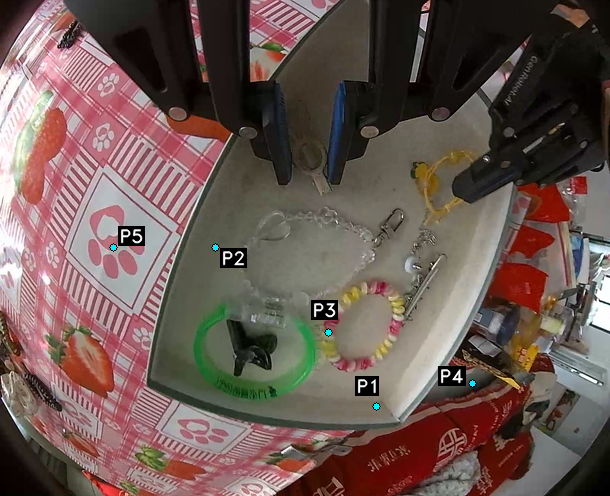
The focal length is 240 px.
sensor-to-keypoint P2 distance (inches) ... 4.8
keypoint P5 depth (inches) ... 4.2
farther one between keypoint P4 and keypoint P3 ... keypoint P4
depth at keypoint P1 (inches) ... 6.6
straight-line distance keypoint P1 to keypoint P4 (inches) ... 67.7
